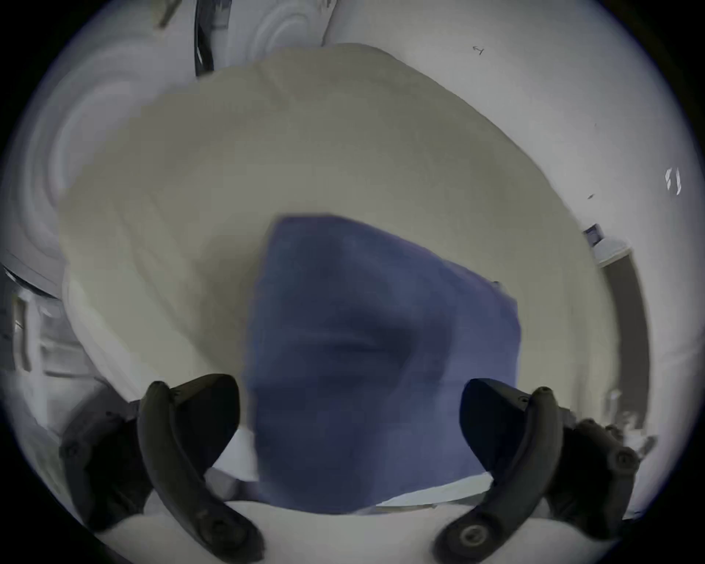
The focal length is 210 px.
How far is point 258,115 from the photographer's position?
0.188m

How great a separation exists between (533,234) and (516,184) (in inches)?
6.30

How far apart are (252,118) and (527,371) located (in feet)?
1.762

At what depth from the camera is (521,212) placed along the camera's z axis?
32.7cm

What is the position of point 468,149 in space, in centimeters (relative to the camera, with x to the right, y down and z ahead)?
(23.4, -27.1, 32.3)

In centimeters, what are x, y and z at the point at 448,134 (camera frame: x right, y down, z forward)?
(18.8, -29.0, 31.3)

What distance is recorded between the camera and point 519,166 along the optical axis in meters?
0.489

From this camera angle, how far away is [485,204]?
27.1cm

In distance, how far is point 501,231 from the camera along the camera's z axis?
0.269 m

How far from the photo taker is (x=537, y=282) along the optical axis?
275 millimetres

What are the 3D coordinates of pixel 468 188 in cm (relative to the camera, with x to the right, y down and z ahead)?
(17.7, -14.5, 26.6)

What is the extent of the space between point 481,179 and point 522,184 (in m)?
0.288

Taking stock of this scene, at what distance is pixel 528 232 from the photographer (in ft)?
1.006

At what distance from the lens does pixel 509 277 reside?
256 millimetres

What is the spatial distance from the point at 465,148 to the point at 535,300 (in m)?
0.314

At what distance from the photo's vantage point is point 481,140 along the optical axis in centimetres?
40.2
